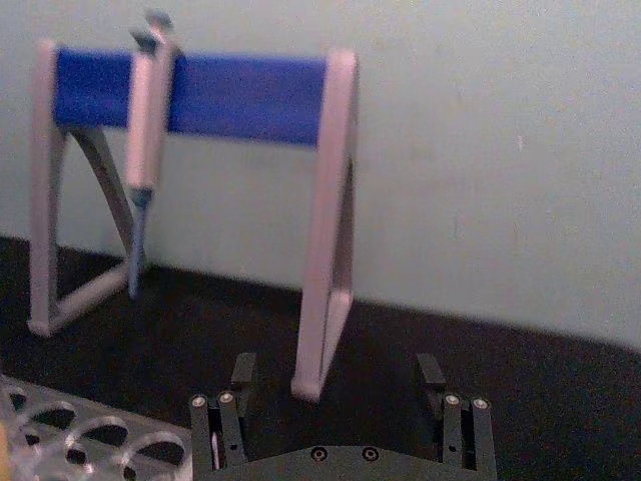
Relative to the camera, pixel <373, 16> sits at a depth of 14.9 inches.
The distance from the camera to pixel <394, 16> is 14.8 inches.
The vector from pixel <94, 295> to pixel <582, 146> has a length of 21.3 inches.
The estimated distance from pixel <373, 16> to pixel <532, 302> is 13.7 inches.
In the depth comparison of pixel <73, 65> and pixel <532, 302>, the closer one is pixel <73, 65>.
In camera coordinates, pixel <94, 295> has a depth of 17.7 inches.
